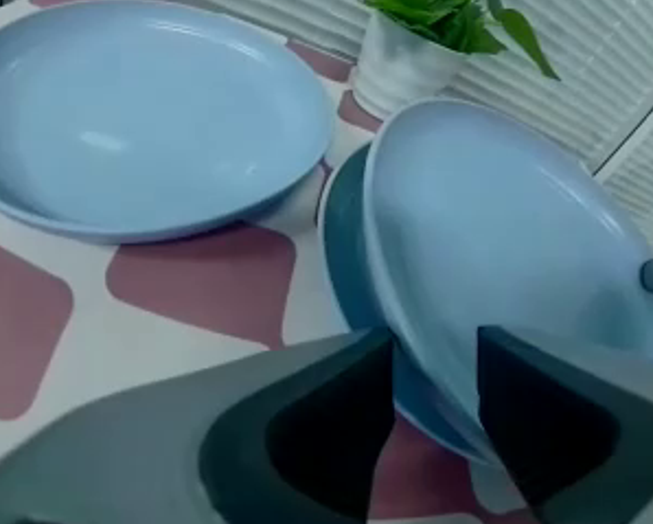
For this image, determine the depth of the potted green plant near x=439, y=9.
A. 335 millimetres
B. 206 millimetres
=> B. 206 millimetres
Along the viewing direction, how far away is the plate near x=502, y=237?
A. 76 millimetres
B. 166 millimetres
C. 113 millimetres
D. 52 millimetres
=> B. 166 millimetres
Estimate how far from the lens point x=182, y=185 is.
A. 90 millimetres
B. 194 millimetres
C. 416 millimetres
D. 42 millimetres
=> B. 194 millimetres
Depth estimate for point x=614, y=29, please.
A. 550 millimetres
B. 1130 millimetres
C. 2324 millimetres
D. 267 millimetres
=> D. 267 millimetres
